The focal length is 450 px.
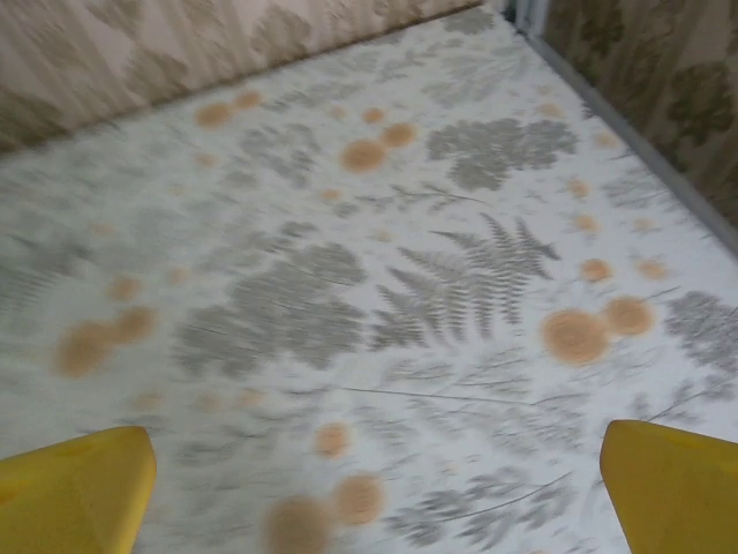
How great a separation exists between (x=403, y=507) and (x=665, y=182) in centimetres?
31.4

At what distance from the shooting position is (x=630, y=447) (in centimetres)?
8.4

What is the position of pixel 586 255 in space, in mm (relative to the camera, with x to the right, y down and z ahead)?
(160, -16, 334)

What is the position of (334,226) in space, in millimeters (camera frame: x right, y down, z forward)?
(-31, -42, 377)

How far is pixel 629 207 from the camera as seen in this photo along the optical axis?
35.2cm

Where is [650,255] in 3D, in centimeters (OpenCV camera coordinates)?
(20.4, -1.5, 32.7)

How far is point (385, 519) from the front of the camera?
26.1cm

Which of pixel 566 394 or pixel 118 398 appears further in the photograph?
pixel 118 398

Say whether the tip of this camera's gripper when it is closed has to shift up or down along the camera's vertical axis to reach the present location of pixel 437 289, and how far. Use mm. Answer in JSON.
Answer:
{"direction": "up", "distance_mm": 26}

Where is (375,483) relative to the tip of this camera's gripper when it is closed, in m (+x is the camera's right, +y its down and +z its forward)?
(0.001, 0.089, 0.178)

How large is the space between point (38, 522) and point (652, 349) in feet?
1.068

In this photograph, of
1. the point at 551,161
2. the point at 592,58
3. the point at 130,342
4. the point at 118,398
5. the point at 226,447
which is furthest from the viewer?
the point at 592,58

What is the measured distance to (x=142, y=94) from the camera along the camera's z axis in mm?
491

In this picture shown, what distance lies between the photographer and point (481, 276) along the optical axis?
33.6 cm

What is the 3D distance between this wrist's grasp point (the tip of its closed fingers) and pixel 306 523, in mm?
208

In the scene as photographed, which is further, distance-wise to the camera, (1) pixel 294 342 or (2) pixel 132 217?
(2) pixel 132 217

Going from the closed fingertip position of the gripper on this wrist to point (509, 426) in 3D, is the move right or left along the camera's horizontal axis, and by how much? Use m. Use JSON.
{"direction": "right", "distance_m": 0.084}

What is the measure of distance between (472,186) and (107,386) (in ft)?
1.064

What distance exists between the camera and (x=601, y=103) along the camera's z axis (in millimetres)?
475

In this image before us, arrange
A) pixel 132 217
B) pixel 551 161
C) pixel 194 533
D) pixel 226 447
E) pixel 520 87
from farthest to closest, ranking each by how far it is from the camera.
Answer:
pixel 520 87
pixel 132 217
pixel 551 161
pixel 226 447
pixel 194 533

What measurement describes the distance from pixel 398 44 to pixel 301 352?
0.370 m

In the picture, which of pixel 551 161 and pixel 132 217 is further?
pixel 132 217

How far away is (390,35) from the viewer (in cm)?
51.2

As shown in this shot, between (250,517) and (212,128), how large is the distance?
1.207 feet

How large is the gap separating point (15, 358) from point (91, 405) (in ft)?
0.287

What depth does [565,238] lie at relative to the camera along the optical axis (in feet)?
1.129

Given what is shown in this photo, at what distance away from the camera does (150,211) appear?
41.3 cm
